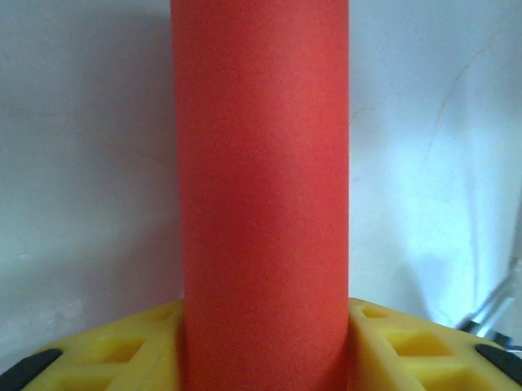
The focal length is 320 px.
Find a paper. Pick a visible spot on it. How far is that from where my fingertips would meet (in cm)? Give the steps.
Where the fingertips would meet: pixel (266, 314), depth ≈ 9.4 cm
Paper: pixel (263, 187), depth ≈ 5.9 cm
Ahead = object depth − fingertip depth = 5.9 − 9.4 = -3.5 cm
Right of the fingertips ≈ -0.1 cm
Down from the fingertips ≈ -3.6 cm
Straight-line distance = √(ahead² + right² + down²) = √((-3.5)² + (-0.1)² + (-3.6)²) = 5.0 cm
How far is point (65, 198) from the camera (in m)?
0.105
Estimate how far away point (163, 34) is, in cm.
11.5
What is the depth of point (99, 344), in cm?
6.9
